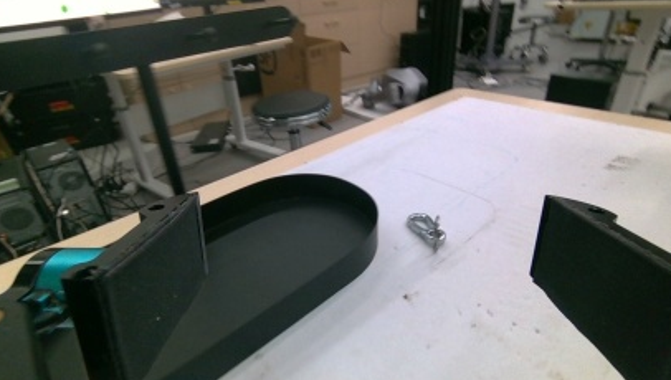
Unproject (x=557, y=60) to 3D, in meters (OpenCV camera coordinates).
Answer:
(2.431, -1.420, 3.911)

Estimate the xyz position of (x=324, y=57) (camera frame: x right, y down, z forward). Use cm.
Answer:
(-6.9, -85.9, 231.2)

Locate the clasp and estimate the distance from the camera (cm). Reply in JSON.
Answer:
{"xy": [427, 230], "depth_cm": 33.5}

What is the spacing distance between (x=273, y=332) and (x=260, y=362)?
2.0 centimetres

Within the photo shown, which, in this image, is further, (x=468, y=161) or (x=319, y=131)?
(x=319, y=131)

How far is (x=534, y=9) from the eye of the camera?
424.7 centimetres

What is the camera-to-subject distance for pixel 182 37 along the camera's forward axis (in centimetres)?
25.3

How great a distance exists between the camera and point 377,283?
0.286 meters

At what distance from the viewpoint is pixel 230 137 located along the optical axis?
232.6 cm

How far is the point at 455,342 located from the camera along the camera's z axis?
0.235 metres

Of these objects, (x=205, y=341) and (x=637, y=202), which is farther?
(x=637, y=202)

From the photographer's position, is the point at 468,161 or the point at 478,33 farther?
the point at 478,33

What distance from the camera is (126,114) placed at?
1578 mm

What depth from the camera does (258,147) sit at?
2063 millimetres

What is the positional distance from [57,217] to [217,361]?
1422 mm

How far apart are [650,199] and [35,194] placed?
158.0 cm

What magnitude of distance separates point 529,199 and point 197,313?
34.0 cm

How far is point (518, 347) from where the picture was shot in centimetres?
23.0
